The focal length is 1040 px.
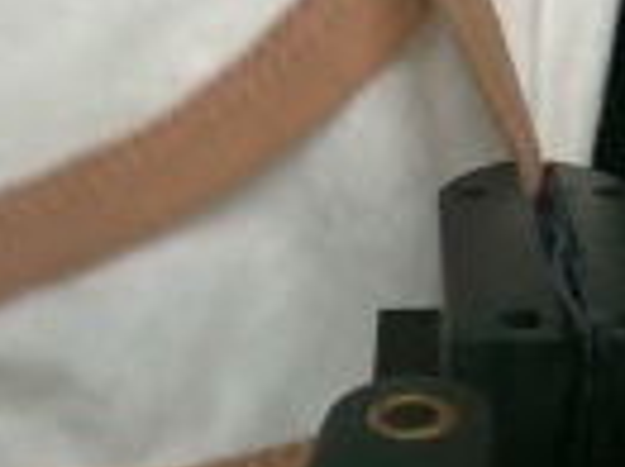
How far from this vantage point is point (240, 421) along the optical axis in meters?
0.109

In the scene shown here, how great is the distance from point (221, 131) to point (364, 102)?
0.018 m

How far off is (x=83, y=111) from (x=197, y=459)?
3.7cm

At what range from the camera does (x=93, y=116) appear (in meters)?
0.110

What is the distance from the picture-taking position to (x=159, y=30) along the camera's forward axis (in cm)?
11.2

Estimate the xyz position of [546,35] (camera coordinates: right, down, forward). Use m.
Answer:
(0.029, -0.024, 0.125)

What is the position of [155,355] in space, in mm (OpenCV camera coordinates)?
(-16, 12, 108)

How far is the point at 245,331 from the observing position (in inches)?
4.35

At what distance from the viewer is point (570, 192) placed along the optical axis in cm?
10.3

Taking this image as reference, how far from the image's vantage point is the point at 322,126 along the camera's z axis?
11.8cm

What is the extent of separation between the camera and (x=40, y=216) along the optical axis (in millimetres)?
107

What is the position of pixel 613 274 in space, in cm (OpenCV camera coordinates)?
(2.6, 0.3, 8.6)

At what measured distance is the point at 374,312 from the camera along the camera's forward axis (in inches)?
4.55

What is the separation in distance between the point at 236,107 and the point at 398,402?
0.046m

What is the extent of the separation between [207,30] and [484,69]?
1.20 inches

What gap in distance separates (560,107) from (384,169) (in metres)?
0.024

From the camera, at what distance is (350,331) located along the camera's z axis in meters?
0.114

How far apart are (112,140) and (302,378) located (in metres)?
0.031
